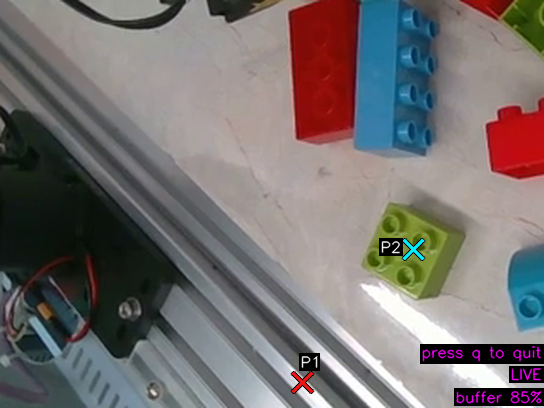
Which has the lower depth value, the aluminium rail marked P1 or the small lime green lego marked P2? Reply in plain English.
The small lime green lego, I think.
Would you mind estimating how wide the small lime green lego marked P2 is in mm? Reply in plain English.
It measures about 34 mm.
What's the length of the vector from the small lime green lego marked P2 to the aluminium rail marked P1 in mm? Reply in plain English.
Best guess: 101 mm.
